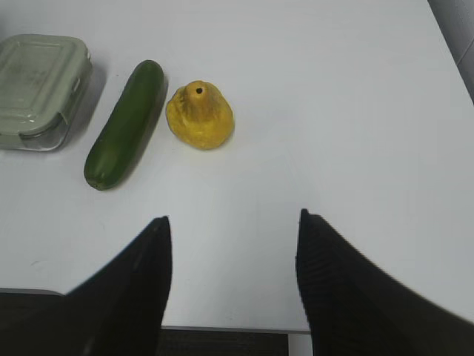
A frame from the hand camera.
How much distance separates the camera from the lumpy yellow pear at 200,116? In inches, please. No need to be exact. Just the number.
14

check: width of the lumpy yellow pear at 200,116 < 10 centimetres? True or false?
true

